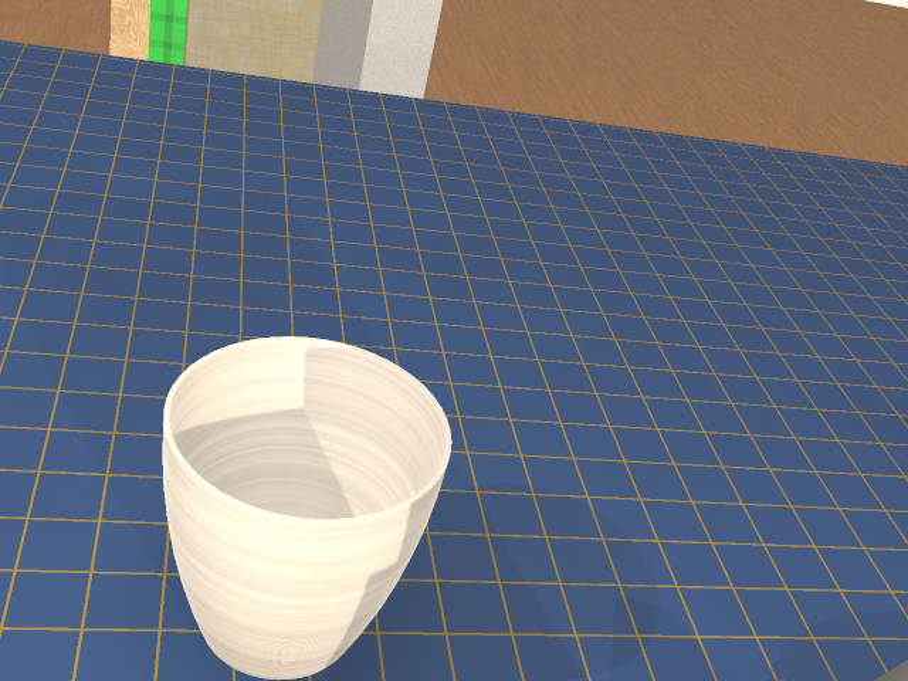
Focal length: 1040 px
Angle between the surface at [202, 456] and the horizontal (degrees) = 81
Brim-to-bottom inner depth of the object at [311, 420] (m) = 0.07
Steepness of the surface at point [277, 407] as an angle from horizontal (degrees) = 83
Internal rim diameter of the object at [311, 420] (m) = 0.08
